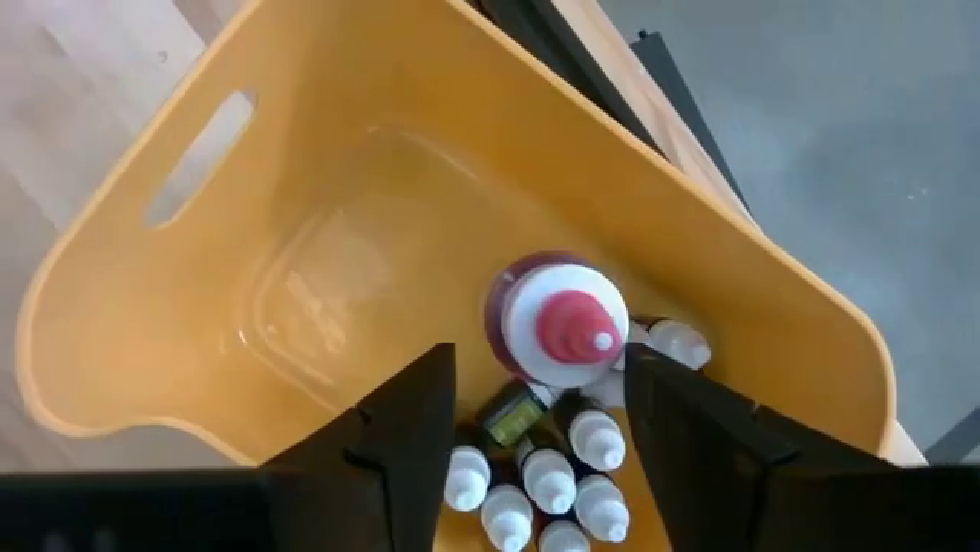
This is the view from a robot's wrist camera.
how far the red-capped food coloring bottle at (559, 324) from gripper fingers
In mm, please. About 13 mm straight-line.
